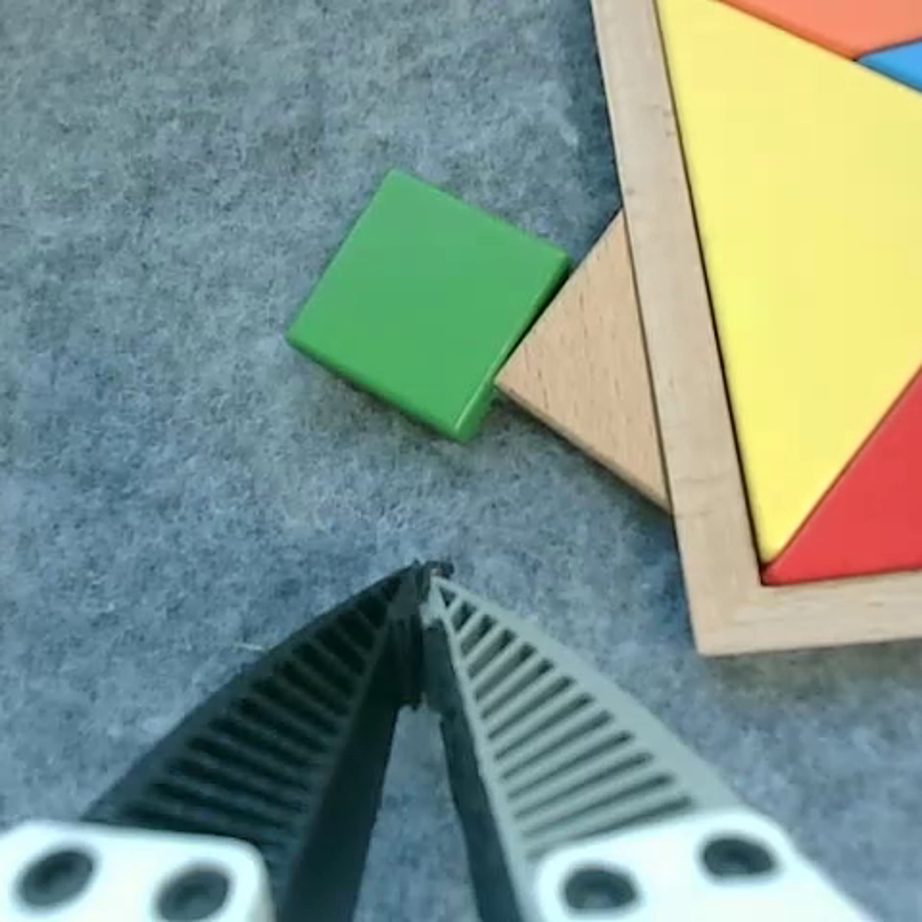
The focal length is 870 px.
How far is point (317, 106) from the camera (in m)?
0.17
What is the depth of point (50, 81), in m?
0.19
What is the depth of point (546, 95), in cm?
15.8
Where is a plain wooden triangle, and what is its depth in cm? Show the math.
Position in the image: (590, 365)
Edges: (496, 384), (646, 360)
Span in pixels = √((646 − 496)² + (384 − 360)²) = 152 px
Actual span ≈ 2.4 cm
Distance = focal length × actual span / span in pixels = 870 × 2.4 / 152 = 13.7 cm
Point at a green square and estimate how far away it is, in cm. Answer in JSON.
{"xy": [431, 302], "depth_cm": 14.5}
